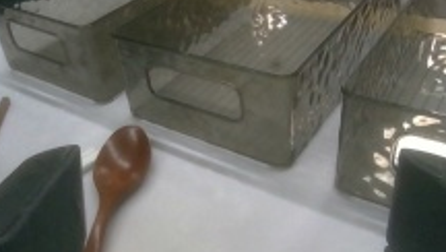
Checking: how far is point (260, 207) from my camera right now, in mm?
293 millimeters
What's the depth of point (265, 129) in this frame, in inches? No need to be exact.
12 inches
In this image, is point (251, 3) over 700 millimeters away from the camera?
no
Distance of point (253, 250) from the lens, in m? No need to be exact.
0.27 meters
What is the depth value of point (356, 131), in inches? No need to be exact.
10 inches
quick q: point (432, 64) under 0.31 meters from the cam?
no
